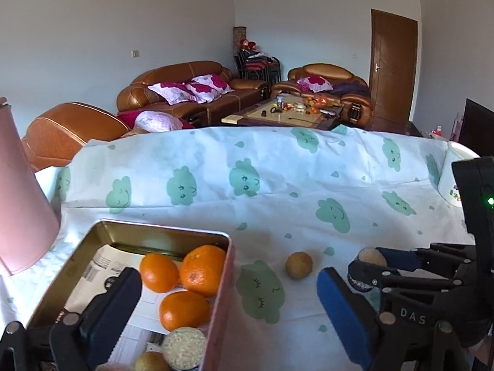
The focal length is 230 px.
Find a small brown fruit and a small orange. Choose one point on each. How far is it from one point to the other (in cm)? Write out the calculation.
Small brown fruit: at (299, 264), depth ≈ 20.7 cm
Small orange: at (201, 266), depth ≈ 18.6 cm
Difference across the image ≈ 8.9 cm
Depth difference = 20.7 - 18.6 = 2.1 cm
Total distance = √(difference across the image² + depth difference²) = √(8.9² + 2.1²) = 9.1 cm
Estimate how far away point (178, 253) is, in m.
0.236
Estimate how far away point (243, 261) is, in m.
0.236
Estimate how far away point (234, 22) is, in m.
3.599
